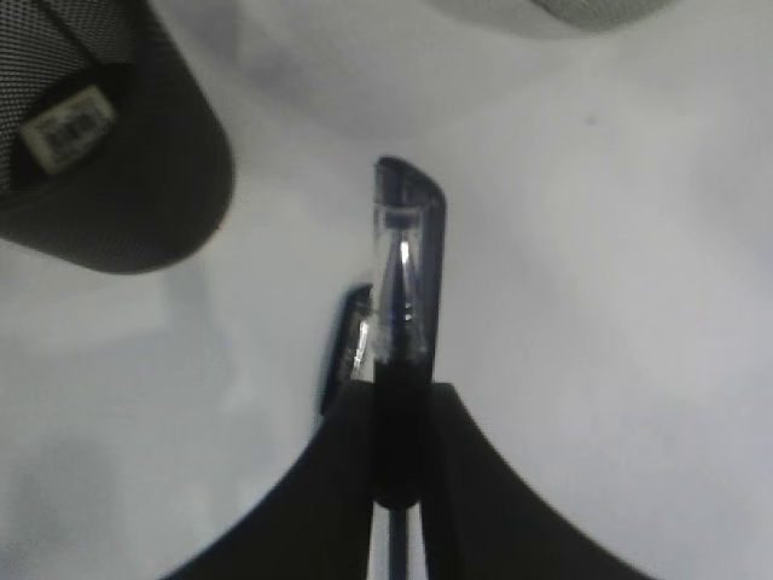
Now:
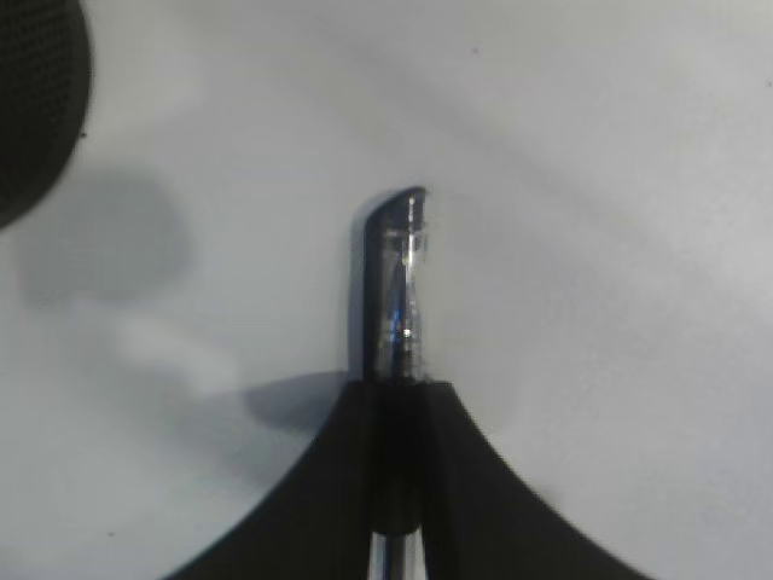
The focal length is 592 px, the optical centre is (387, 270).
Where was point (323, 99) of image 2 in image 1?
[329, 227]
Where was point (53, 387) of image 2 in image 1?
[144, 353]
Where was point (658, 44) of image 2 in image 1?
[500, 235]
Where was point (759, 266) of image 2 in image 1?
[534, 355]
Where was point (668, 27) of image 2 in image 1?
[505, 228]
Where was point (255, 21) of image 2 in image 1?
[302, 181]
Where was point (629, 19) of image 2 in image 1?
[487, 220]
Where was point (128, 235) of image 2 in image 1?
[208, 276]
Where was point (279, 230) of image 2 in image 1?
[292, 289]
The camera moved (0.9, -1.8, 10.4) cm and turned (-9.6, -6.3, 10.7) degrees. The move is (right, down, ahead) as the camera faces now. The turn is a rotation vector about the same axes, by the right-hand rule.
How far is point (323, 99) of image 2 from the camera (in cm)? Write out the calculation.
Match in image 1: (329, 227)
Lens distortion: small
With the camera's turn undone = (329, 227) rotated by (9.6, 6.3, -10.7) degrees = (377, 132)
Shift in x = 377 - 323 = 54 px
Pixels from centre = 377 - 387 = -10 px
Depth = (focal length · move right - pixels from centre · move ahead) / shift = (592 · 0.9 - (-10) · 10.4) / 54 = (532.8 - (-104)) / 54 = 636.8 / 54 = 11.8 cm
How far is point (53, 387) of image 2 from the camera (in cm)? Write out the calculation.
Match in image 1: (144, 353)
Lens distortion: small
With the camera's turn undone = (144, 353) rotated by (9.6, 6.3, -10.7) degrees = (229, 288)
Shift in x = 229 - 53 = 176 px
Pixels from centre = 229 - 387 = -158 px
Depth = (focal length · move right - pixels from centre · move ahead) / shift = (592 · 0.9 - (-158) · 10.4) / 176 = (532.8 - (-1643.2)) / 176 = 2176 / 176 = 12.4 cm
